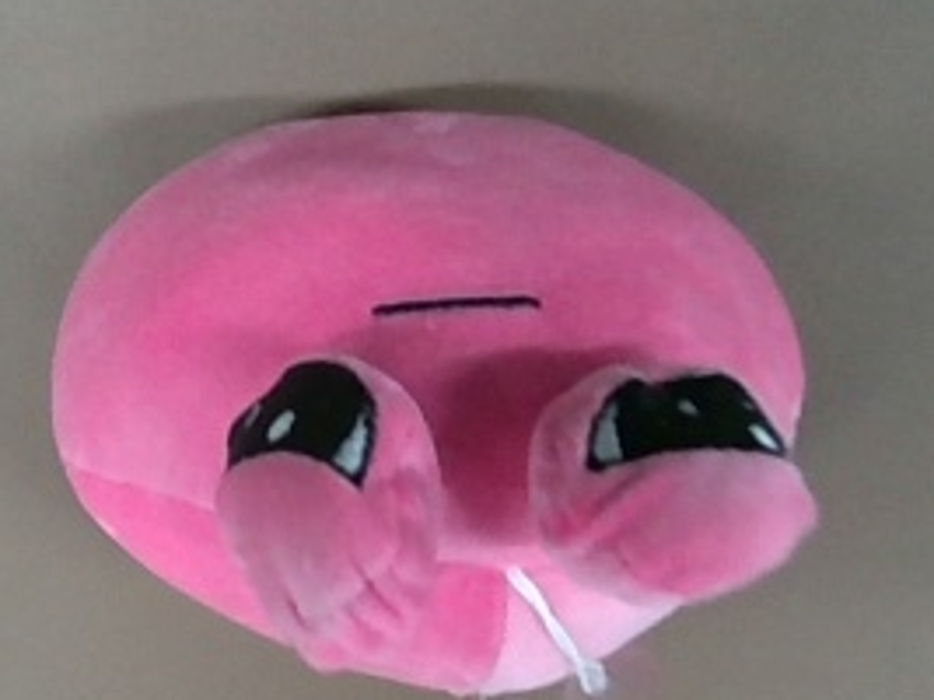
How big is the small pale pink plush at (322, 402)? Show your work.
Physical span ≈ 18.2 cm
Edges: (54, 402), (799, 402)
Span in pixels = 799 - 54 = 745 px
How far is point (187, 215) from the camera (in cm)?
31.9
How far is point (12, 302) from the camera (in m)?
0.41
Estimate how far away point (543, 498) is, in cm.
25.1
